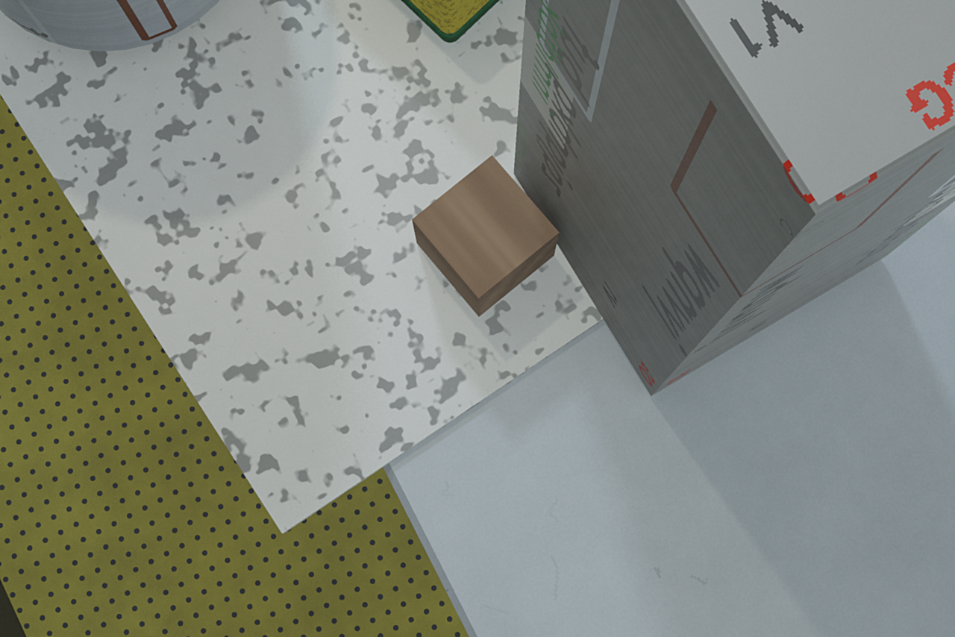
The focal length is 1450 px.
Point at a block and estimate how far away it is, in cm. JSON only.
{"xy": [485, 236], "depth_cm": 36.8}
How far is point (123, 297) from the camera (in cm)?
122.9
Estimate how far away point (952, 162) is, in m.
0.24
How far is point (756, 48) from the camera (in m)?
0.20
